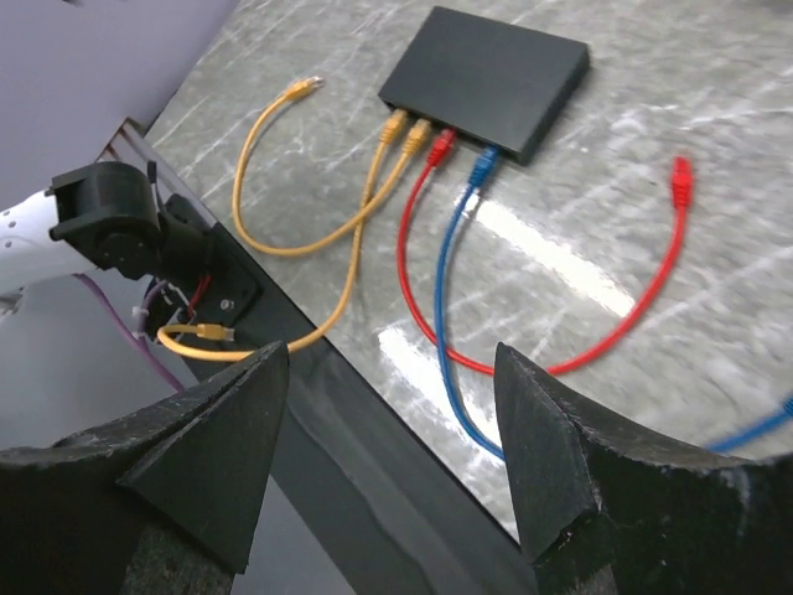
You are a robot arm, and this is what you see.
> Determine how far the end effector tips are from the red plug at (682, 172). (Unit: mm) Return JSON.
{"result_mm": 285}
> Check the distance from my fingertips to the matte black rectangular box at (497, 81). (Unit: mm) Return JSON.
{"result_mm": 326}
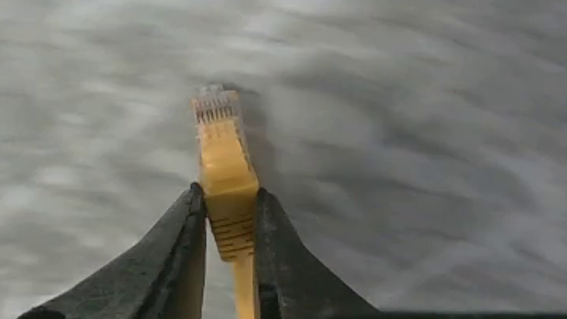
> Determine how far the end effector tips are from the yellow plug at (231, 186). (Unit: mm) Return JSON.
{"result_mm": 9}
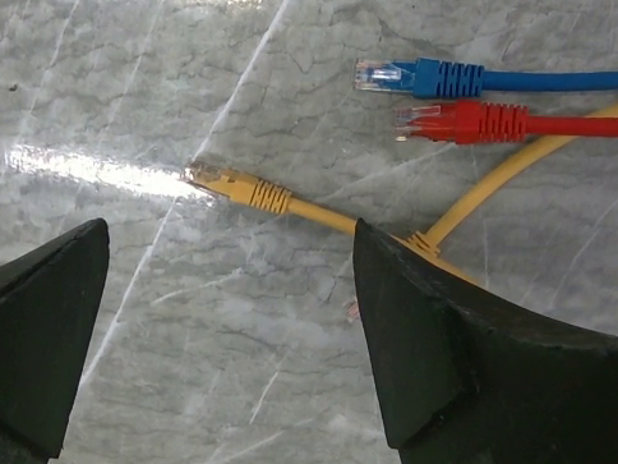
> Determine how far the end effector tips are from the yellow plug at (245, 189). (Unit: mm) Return JSON.
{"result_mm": 46}
